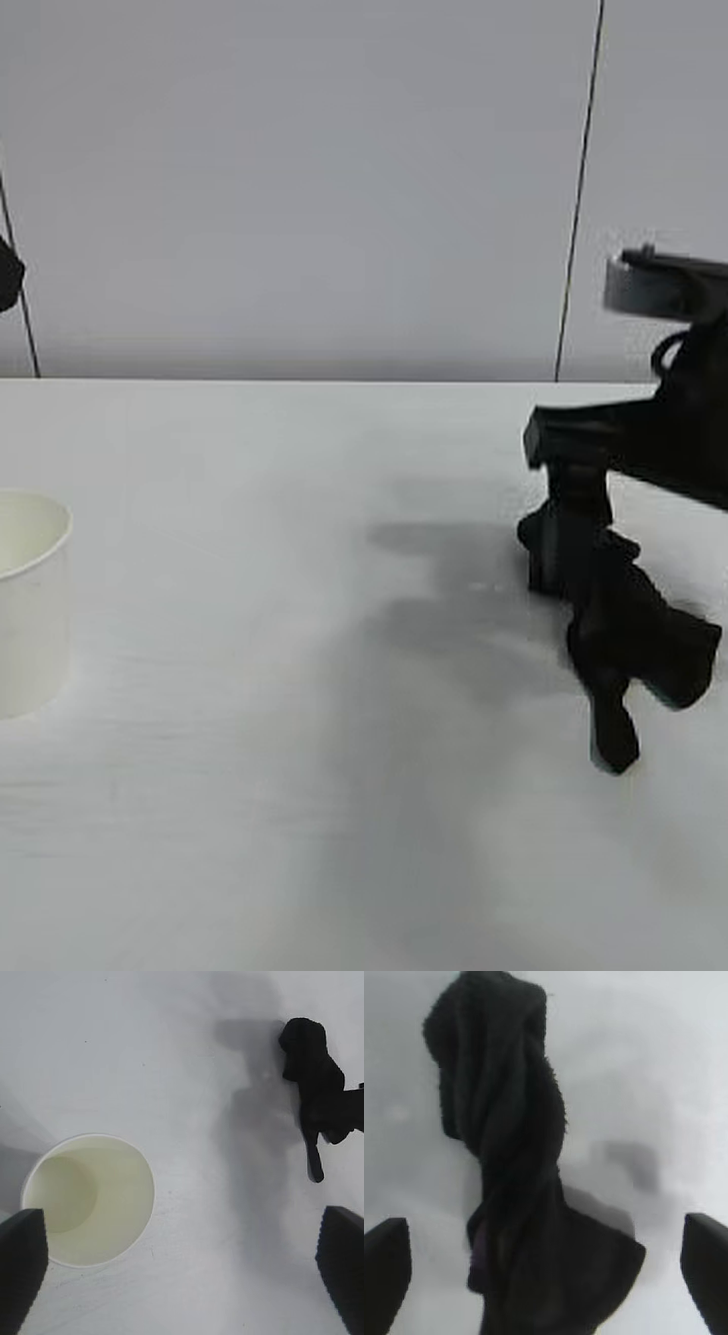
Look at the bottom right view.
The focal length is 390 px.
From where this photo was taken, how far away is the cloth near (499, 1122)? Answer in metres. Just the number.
0.120
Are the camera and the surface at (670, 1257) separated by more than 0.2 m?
no
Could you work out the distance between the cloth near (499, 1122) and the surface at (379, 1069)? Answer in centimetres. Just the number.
6.4
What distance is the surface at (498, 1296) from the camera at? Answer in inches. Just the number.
5.0
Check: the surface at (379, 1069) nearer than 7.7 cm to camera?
no
